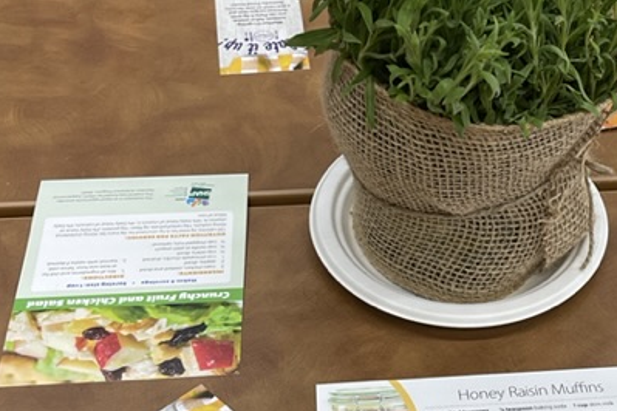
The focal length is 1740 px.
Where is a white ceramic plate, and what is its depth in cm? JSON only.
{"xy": [435, 309], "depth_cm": 86.9}
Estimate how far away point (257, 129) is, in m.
0.985
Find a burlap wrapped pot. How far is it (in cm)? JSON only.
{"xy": [463, 195], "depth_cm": 81.5}
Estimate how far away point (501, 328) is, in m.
0.875
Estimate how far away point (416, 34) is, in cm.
76.1
